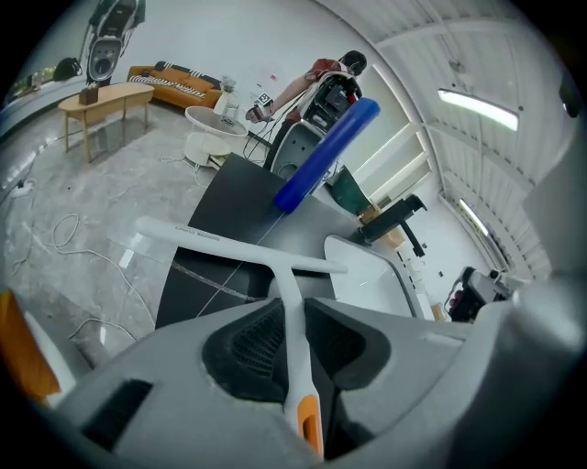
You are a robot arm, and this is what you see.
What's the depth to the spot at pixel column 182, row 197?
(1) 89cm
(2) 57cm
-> 1
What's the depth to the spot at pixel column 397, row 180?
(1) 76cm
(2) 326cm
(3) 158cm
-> 2
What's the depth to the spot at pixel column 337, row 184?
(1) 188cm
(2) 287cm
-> 2
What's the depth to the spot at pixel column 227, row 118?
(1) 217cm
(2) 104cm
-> 2
